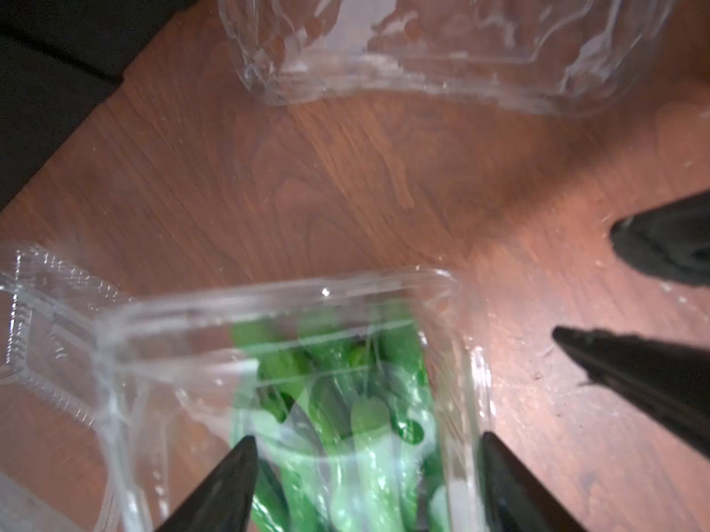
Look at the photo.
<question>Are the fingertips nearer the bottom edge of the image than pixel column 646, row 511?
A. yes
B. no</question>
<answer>B.</answer>
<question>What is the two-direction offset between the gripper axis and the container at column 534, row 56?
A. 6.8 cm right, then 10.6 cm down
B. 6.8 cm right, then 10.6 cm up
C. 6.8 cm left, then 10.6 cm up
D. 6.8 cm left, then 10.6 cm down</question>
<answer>B.</answer>
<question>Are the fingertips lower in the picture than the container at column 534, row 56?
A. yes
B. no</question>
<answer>A.</answer>
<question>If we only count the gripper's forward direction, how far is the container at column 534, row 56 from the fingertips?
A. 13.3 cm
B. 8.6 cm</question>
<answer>B.</answer>
